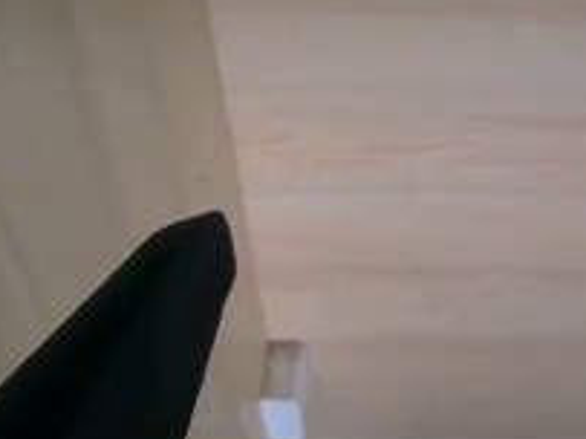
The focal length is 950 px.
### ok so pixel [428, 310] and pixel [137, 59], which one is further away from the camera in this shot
pixel [428, 310]

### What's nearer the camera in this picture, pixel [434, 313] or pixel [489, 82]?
pixel [489, 82]

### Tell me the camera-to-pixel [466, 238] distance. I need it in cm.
97.4 centimeters

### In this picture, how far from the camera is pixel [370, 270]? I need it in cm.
101.4 centimeters

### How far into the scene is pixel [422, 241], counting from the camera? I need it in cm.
98.1 centimeters

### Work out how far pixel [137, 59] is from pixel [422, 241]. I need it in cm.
41.2 centimeters

